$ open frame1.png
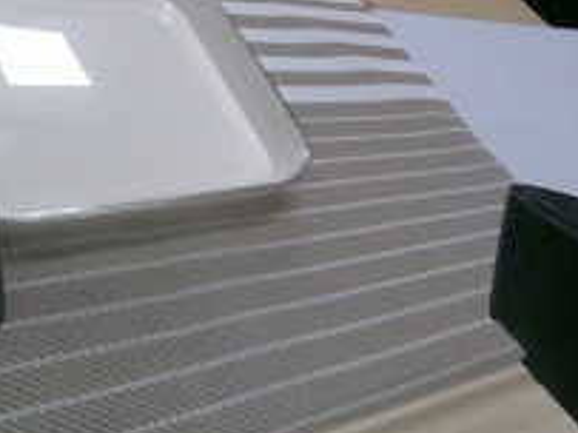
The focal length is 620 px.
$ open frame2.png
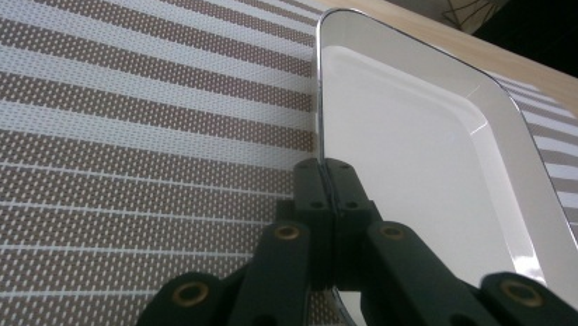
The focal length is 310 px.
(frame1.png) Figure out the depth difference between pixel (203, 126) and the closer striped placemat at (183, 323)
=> about 6.3 cm
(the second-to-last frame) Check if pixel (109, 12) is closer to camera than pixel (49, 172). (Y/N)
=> N
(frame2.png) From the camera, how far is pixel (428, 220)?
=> about 14.7 cm
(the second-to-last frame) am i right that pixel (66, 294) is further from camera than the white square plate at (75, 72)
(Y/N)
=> N
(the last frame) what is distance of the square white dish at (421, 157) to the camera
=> about 16.6 cm
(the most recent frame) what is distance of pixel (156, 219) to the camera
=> about 10.8 cm
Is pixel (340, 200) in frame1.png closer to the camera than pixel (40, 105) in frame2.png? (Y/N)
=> N
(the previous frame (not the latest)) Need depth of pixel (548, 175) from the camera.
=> about 37.5 cm
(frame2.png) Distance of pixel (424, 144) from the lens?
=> about 17.1 cm
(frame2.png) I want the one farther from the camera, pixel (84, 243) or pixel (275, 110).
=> pixel (275, 110)
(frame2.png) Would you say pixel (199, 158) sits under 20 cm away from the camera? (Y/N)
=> Y
